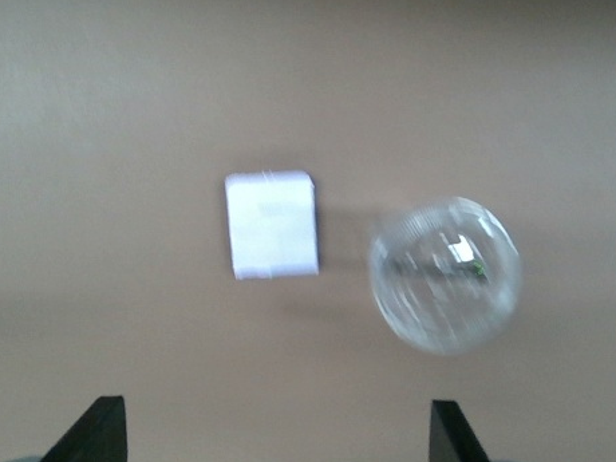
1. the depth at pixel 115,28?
44cm
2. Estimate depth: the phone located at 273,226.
46cm
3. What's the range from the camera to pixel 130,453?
49cm
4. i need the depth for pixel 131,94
45cm
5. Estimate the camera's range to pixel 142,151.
45cm
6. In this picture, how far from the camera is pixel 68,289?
46cm
